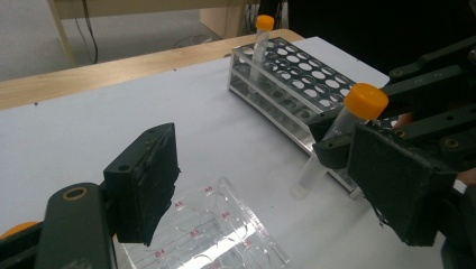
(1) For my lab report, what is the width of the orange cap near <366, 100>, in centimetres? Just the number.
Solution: 1.9
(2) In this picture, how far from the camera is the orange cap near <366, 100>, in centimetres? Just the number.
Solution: 13.0
